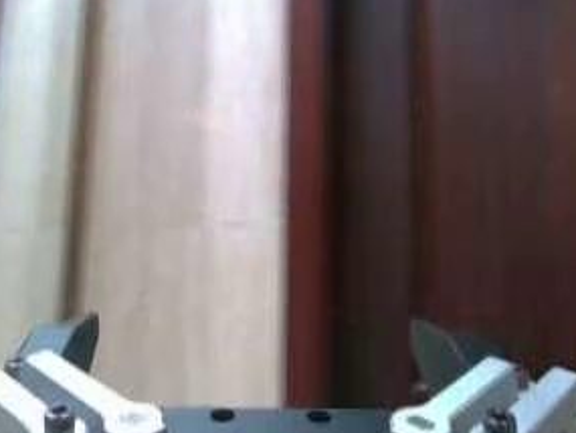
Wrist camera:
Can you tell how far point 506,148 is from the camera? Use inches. 42.8
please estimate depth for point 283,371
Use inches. 41.7
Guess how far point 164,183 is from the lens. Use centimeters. 120.4
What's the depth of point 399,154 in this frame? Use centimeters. 114.9
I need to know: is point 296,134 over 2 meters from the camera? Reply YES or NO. NO
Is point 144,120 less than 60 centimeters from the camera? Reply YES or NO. NO
